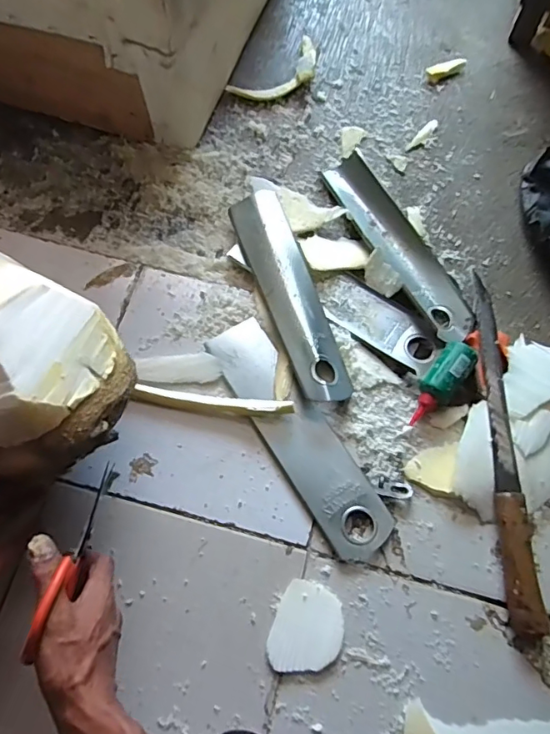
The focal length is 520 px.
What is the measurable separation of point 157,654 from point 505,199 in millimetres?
737

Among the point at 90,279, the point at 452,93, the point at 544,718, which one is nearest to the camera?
the point at 544,718

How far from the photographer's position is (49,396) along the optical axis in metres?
0.431

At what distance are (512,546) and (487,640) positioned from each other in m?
0.100

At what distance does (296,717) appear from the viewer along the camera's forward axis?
1.706 ft

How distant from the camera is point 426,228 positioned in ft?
2.408

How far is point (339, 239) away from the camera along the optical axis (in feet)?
2.365

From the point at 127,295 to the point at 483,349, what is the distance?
0.455m

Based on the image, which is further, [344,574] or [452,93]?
[452,93]

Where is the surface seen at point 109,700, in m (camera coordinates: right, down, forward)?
(-0.123, 0.247, 0.387)

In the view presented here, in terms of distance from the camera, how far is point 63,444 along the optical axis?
0.448 meters

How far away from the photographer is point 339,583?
0.565 meters

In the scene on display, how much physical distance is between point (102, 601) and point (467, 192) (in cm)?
70.0

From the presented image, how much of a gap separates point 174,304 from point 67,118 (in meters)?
0.348

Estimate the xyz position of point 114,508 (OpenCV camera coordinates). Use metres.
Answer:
(-0.178, 0.157, 0.578)

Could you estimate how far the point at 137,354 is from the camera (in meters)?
0.644

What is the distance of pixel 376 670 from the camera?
1.763 ft

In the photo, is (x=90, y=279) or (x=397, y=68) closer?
(x=90, y=279)

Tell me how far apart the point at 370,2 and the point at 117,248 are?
0.622 meters

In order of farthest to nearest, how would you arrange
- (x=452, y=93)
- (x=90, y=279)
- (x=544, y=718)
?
(x=452, y=93), (x=90, y=279), (x=544, y=718)

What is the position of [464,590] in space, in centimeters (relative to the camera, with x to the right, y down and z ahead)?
(20.7, 24.4, 56.7)

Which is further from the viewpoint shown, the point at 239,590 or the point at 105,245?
the point at 105,245

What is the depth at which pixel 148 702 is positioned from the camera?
51.5 cm
